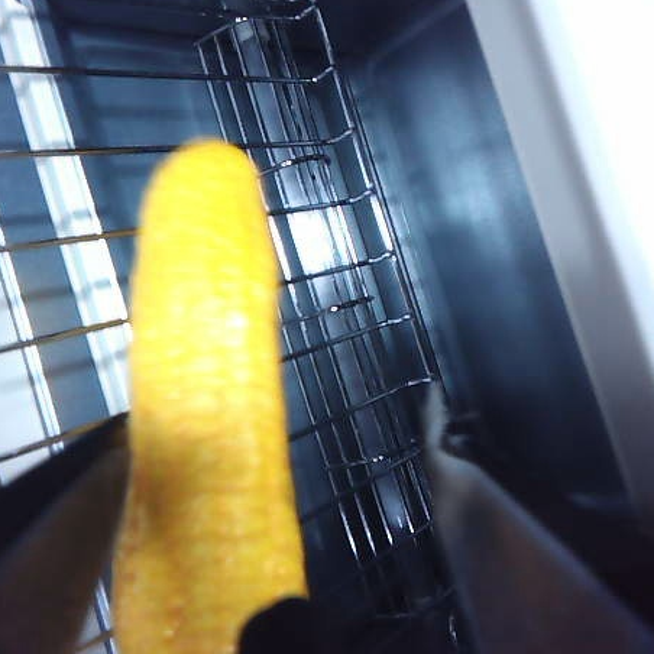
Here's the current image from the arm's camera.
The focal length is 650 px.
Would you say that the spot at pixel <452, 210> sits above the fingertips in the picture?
Yes.

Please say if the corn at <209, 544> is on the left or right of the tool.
Relative to my fingers, the corn at <209, 544> is on my left.

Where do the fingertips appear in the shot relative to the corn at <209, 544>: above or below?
The fingertips appear above the corn at <209, 544> in the shot.

